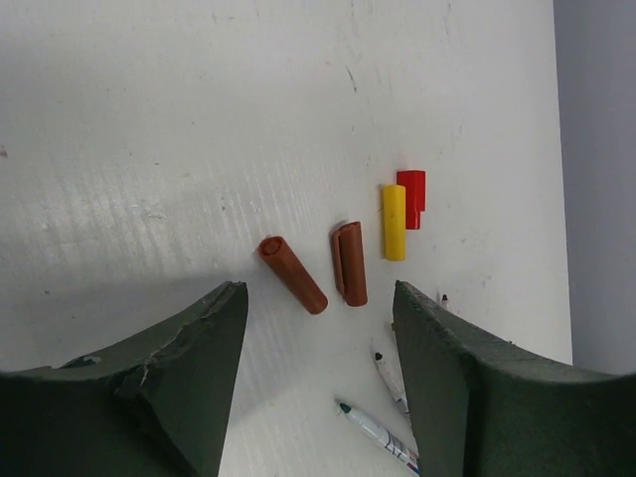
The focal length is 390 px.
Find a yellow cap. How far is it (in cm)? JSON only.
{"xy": [394, 194], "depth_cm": 20.8}
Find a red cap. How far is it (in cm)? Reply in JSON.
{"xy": [413, 179], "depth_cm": 21.5}
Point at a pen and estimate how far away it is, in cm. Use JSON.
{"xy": [372, 429], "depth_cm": 21.4}
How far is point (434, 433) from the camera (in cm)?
9.3
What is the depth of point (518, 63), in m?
0.316
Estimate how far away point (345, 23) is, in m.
0.191
